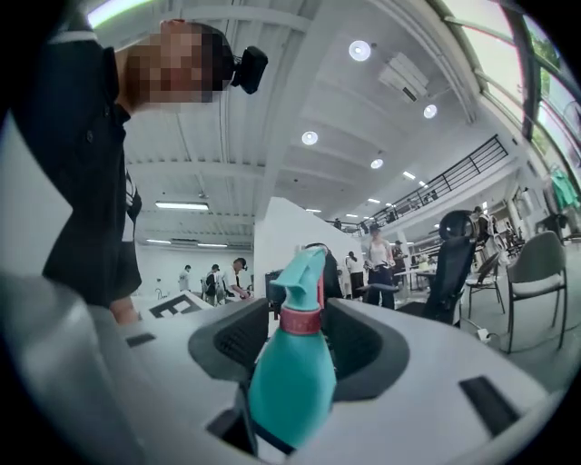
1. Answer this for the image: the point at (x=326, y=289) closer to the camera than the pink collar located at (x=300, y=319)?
No
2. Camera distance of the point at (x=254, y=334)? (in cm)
7.1 cm
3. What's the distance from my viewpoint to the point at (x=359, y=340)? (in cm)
5.4 cm
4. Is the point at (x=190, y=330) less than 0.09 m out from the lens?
Yes
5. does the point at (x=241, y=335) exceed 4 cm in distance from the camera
Yes
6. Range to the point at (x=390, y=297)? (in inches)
32.0 in
